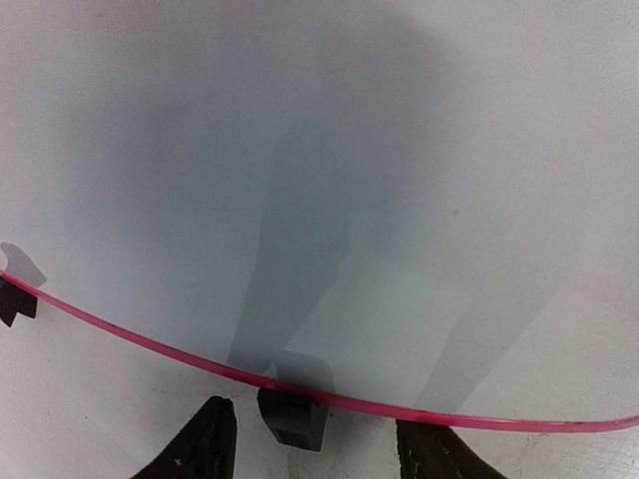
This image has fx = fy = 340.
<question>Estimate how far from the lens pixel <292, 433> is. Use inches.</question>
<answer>around 3.2 in</answer>
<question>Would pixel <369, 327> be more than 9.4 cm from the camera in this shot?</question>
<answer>no</answer>
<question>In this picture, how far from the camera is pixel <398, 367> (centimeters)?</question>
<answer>around 7.4 cm</answer>
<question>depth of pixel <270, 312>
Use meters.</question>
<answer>around 0.080 m</answer>
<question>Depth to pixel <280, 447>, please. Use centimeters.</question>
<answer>around 10.7 cm</answer>
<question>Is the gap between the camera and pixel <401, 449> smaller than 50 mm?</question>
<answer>no</answer>
